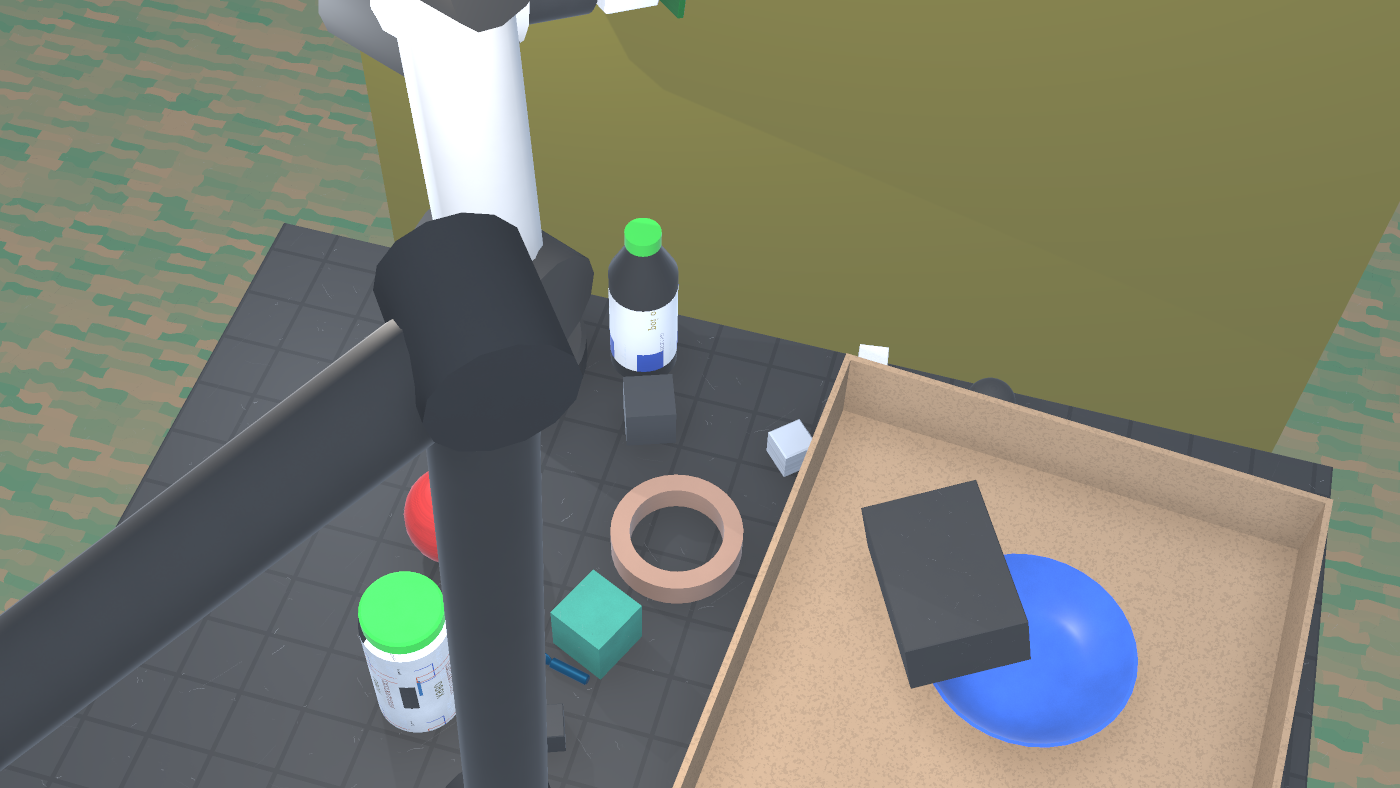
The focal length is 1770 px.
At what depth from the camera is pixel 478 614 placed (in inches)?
32.98

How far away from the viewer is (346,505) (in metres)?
0.70

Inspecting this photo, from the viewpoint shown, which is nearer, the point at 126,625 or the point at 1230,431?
the point at 126,625

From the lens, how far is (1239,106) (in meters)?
1.50

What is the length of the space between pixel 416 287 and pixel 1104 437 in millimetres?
859

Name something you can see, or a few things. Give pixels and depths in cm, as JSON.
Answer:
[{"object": "bowl", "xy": [1061, 665], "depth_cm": 137.5}, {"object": "bottle", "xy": [643, 303], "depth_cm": 144.5}]

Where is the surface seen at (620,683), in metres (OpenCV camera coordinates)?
(-0.061, 0.223, 1.366)

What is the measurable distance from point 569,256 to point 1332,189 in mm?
672

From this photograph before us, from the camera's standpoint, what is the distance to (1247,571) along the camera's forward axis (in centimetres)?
143.3

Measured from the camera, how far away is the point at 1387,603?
216.9 centimetres

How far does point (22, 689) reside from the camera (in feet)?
2.24

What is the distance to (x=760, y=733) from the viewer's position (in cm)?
134.1

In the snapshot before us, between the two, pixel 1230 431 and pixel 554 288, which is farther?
pixel 1230 431

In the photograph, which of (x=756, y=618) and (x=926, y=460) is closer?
(x=756, y=618)

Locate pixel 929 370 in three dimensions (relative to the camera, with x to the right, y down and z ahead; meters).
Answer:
(0.246, -0.025, 1.899)

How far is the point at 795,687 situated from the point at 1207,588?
0.35 metres

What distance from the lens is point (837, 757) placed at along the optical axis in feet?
4.37

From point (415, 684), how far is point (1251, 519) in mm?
680
